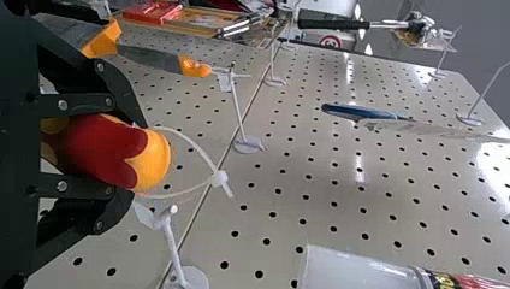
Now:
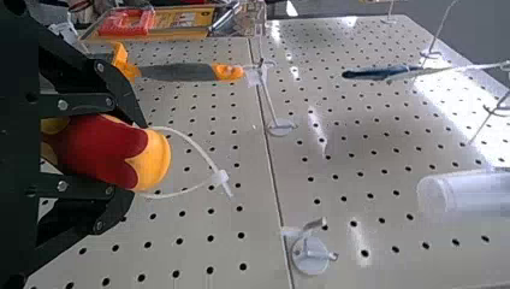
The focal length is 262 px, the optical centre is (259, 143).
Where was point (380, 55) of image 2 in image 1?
[405, 106]
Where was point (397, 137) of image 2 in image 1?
[373, 196]
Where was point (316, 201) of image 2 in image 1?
[234, 233]
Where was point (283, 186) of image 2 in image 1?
[210, 203]
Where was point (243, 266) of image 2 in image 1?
[115, 271]
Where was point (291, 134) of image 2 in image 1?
[254, 155]
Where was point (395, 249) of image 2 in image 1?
out of view
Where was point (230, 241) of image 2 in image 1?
[118, 239]
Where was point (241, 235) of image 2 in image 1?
[136, 238]
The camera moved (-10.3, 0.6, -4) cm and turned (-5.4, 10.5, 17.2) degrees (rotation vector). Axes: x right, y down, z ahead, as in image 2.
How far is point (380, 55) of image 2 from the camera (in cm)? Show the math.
Same point in image 1: (405, 106)
Lens distortion: small
Corrected for the turn = (405, 106) rotated by (5.4, -10.5, -17.2) degrees = (331, 52)
Parallax in x = 331 − 380 = -49 px
Pixels from centre = 331 − 259 = 72 px
Depth = (focal length × move right − pixels from centre × move ahead) / parallax = (262 × (-10.3) − 72 × (-4)) / (-49) = (-2698.6 − (-288)) / (-49) = -2410.6 / (-49) = 49.2 cm
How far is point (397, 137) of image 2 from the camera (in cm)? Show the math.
Same point in image 1: (373, 196)
Lens distortion: small
Corrected for the turn = (373, 196) rotated by (5.4, -10.5, -17.2) degrees = (326, 142)
Parallax in x = 326 − 397 = -71 px
Pixels from centre = 326 − 259 = 67 px
Depth = (focal length × move right − pixels from centre × move ahead) / parallax = (262 × (-10.3) − 67 × (-4)) / (-71) = (-2698.6 − (-268)) / (-71) = -2430.6 / (-71) = 34.2 cm
